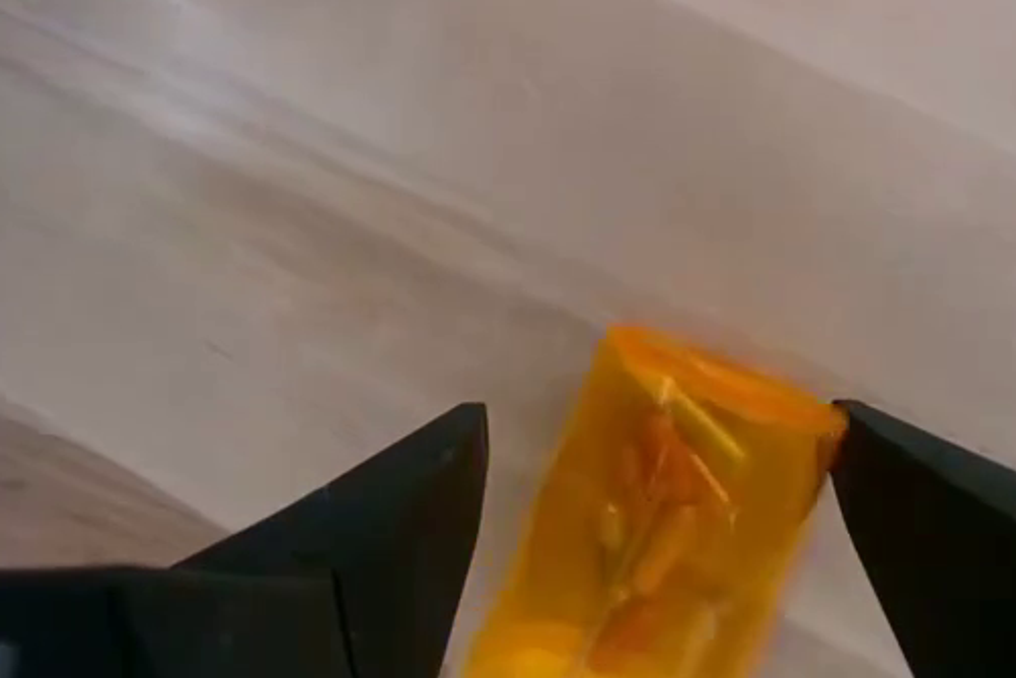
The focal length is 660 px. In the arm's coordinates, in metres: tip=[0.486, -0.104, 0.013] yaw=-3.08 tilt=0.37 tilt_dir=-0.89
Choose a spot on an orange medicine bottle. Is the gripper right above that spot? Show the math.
Orange medicine bottle: at (649, 508)
Where the gripper would land: (666, 425)
Offset right in the picture ≈ -0.002 m
Offset up in the picture ≈ -0.012 m
Picture right, in the arm's axes = (cos(yaw), sin(yaw)) = (cos(-3.08), sin(-3.08)) = (-0.998, -0.062)
Picture up, in the arm's axes = (-sin(yaw), cos(yaw)) = (0.062, -0.998)
Move = offset right * picture right + offset up * picture up = -0.002 * (-0.998, -0.062) + (-0.012) * (0.062, -0.998) = (0.001, 0.012) m
Goal = tip + move = (0.486, -0.104) + (0.001, 0.012) = (0.487, -0.092) m
Length of the move = sqrt(0.001^2 + 0.012^2) = 0.012 m
Lined up (within 0.02 m)? 0.012 < 0.02, so yes
